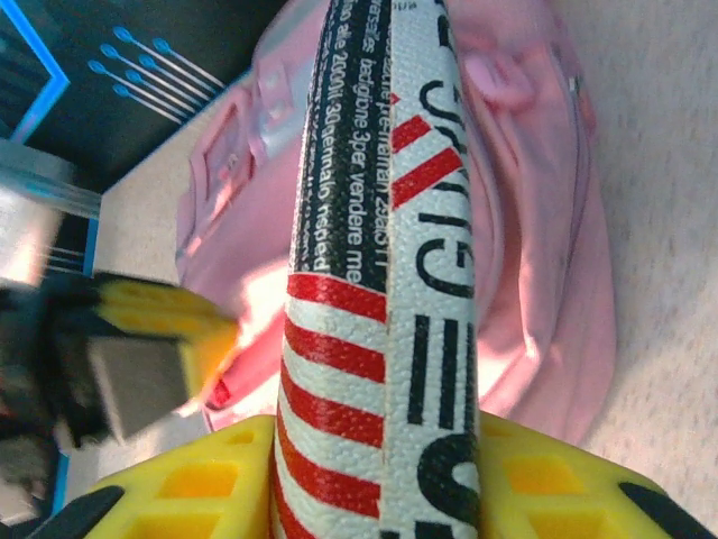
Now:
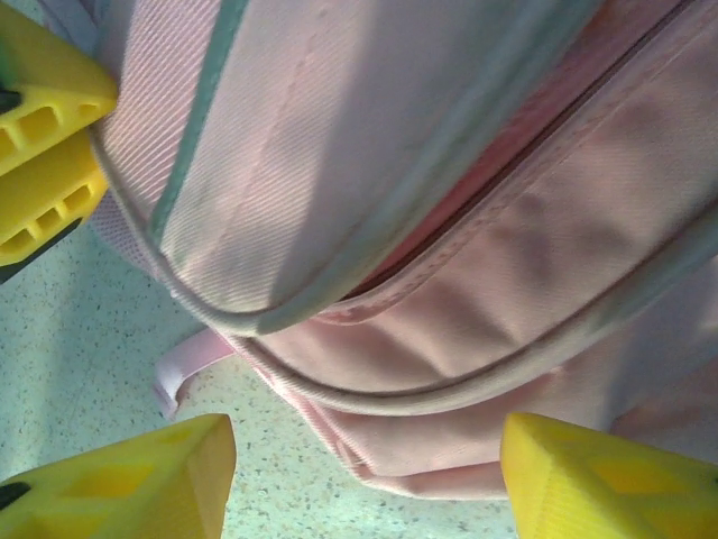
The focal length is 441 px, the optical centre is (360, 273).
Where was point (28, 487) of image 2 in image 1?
on the gripper
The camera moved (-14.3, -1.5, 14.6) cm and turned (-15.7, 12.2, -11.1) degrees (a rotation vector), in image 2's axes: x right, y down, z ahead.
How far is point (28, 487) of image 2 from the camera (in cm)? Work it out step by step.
Match in image 1: it moves with the camera, so can't triangulate
Estimated depth ≈ 6.3 cm
